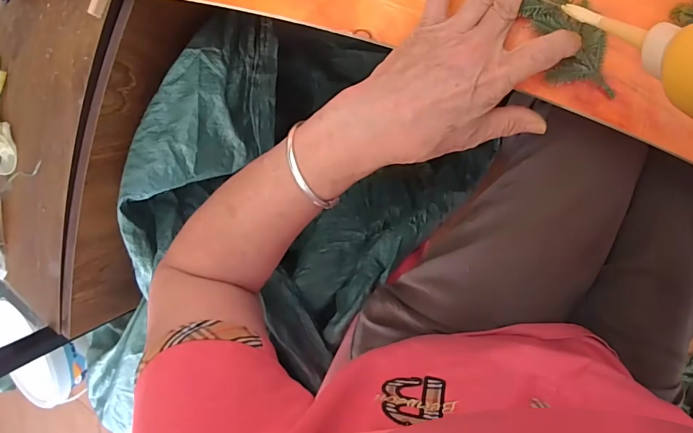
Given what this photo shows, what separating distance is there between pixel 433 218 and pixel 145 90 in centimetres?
42.2

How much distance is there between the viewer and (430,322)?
0.412 meters

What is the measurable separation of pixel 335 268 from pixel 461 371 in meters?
0.407

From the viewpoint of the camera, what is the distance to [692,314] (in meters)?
0.335

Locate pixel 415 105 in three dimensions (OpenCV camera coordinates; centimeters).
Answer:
(4.1, -6.6, 25.9)

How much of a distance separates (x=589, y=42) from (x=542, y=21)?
0.119ft

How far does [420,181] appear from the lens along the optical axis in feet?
2.266

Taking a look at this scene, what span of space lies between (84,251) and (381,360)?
0.407 meters

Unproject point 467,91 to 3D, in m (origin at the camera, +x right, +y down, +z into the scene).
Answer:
(0.072, -0.075, 0.253)

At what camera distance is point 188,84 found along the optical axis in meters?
0.475

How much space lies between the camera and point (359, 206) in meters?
0.705

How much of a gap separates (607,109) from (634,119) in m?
0.022

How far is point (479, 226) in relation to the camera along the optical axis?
382 millimetres

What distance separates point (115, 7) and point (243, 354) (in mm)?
395

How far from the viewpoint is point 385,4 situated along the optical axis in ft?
0.972

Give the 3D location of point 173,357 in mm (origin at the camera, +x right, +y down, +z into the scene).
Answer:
(-106, 86, 248)

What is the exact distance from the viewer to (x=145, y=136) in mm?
470

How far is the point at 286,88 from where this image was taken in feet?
2.235
